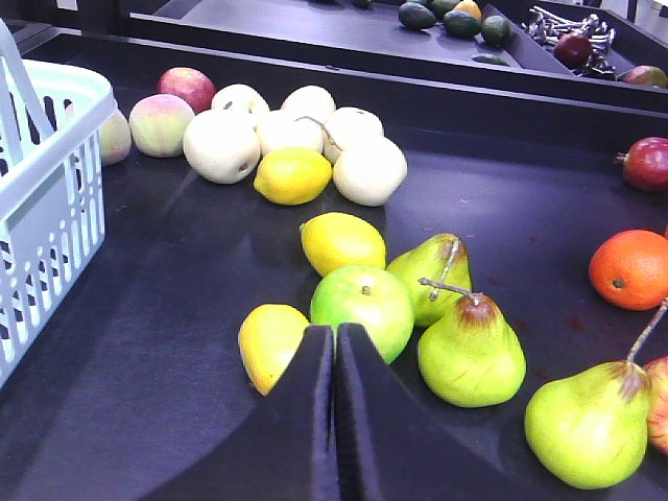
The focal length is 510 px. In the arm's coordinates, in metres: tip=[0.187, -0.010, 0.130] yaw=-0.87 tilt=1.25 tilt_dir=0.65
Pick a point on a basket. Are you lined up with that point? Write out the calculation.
Basket: at (52, 209)
Going straight down, the gripper lands: below the image
Error right in the image ~ -0.172 m
Error up in the image ~ 0.222 m
Image right, in the arm's axes = (cos(yaw), sin(yaw)) = (cos(-0.87), sin(-0.87)) = (0.645, -0.764)
Image up, in the arm's axes = (-sin(yaw), cos(yaw)) = (0.764, 0.645)
Move = error right * image right + error up * image up = -0.172 * (0.645, -0.764) + 0.222 * (0.764, 0.645) = (0.059, 0.275) m
Target = tip + move = (0.187, -0.010) + (0.059, 0.275) = (0.246, 0.265) m
Distance to move = sqrt(0.059**2 + 0.275**2) = 0.281 m
Lined up (within 0.02 m)? 0.281 >= 0.02, so no
